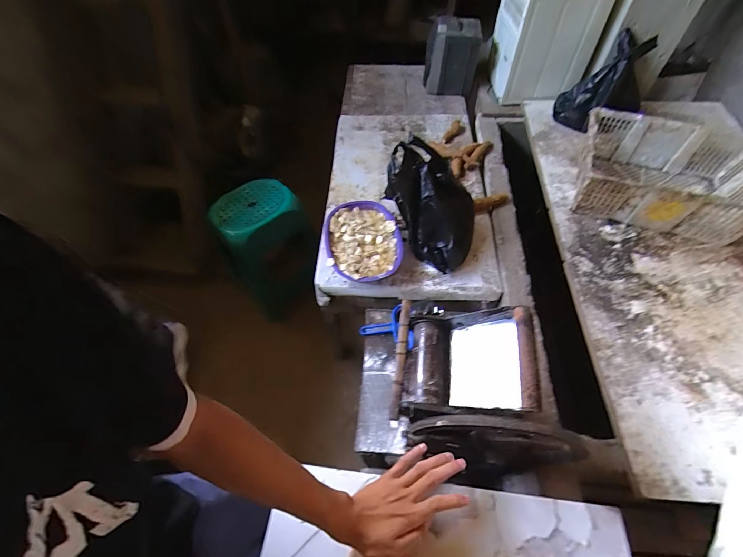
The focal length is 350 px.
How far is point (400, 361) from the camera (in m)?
0.644
